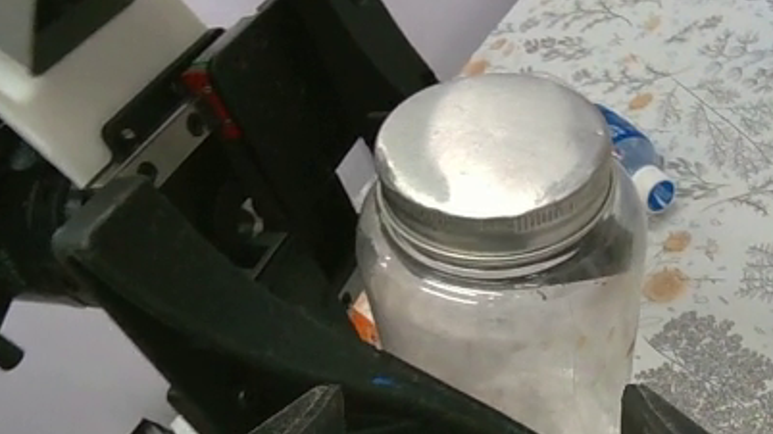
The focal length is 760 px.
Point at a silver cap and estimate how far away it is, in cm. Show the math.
Pixel: (493, 164)
Opposite edges: (380, 177), (611, 162)
Size in pixels = sqrt((611 - 380)^2 + (177 - 162)^2) = 231 px
True size: about 5.0 cm
Depth = focal length * true size / size in pixels = 760 * 5.0 / 231 = 16.5 cm
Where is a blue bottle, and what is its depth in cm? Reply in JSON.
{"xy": [647, 166], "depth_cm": 56.3}
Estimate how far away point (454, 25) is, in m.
0.90
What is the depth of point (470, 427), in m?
0.18
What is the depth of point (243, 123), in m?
0.20
